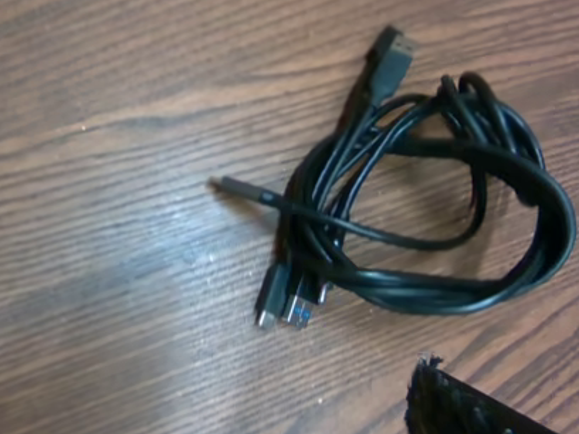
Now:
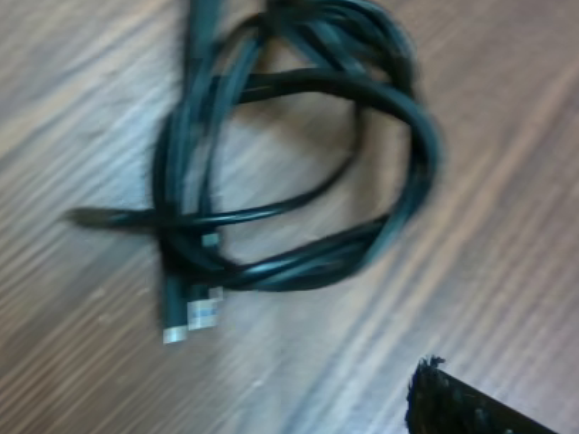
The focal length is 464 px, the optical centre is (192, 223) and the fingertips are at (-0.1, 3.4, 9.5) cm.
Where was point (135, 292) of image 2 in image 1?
[243, 270]
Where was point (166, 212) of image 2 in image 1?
[305, 205]
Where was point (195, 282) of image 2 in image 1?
[300, 280]
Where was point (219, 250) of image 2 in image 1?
[341, 253]
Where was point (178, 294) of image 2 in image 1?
[282, 284]
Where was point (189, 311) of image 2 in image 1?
[288, 302]
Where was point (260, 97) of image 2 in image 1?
[407, 153]
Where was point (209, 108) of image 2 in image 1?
[361, 147]
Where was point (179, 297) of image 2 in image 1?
[282, 287]
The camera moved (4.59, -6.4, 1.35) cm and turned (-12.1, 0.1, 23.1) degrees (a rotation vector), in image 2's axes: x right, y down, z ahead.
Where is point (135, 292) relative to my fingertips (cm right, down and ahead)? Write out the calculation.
In image 1: (243, 270)
Lens distortion: small
Without the rotation = (243, 270) rotated by (12.1, -0.1, -23.1) degrees = (237, 150)
Shift in y = 150 - 292 = -142 px
Pixels from centre = 150 - 223 = -73 px
Depth = (focal length × move down - pixels from centre × move ahead) / shift = (464 × (-6.4) - (-73) × 1.35) / (-142) = (-2969.6 - (-98.55)) / (-142) = -2871.05 / (-142) = 20.2 cm
Right of the camera = (x - centre x) × depth / focal length = (135 - 192) × 20.2 / 464 = -2.5 cm
Down from the camera = (y - centre y) × depth / focal length = (292 - 223) × 20.2 / 464 = 3.0 cm
From the fingertips = (right, down, depth) - fingertips = (-2.5, 3.0, 20.2) - (-0.1, 3.4, 9.5) = (-2.4, -0.4, 10.7) cm
Is that point where the fingertips would close? no
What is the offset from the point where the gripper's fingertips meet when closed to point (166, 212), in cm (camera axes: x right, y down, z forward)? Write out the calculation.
In image 1: (305, 205)
Lens distortion: small
Without the rotation = (305, 205) rotated by (12.1, -0.1, -23.1) degrees = (272, 62)
Shift in y = 62 - 212 = -150 px
Pixels from centre = 62 - 223 = -161 px
Depth = (focal length × move down - pixels from centre × move ahead) / shift = (464 × (-6.4) - (-161) × 1.35) / (-150) = (-2969.6 - (-217.35)) / (-150) = -2752.25 / (-150) = 18.3 cm
Right of the camera = (x - centre x) × depth / focal length = (166 - 192) × 18.3 / 464 = -1.0 cm
Down from the camera = (y - centre y) × depth / focal length = (212 - 223) × 18.3 / 464 = -0.4 cm
From the fingertips = (right, down, depth) - fingertips = (-1.0, -0.4, 18.3) - (-0.1, 3.4, 9.5) = (-0.9, -3.8, 8.8) cm
Is that point where the fingertips would close? no
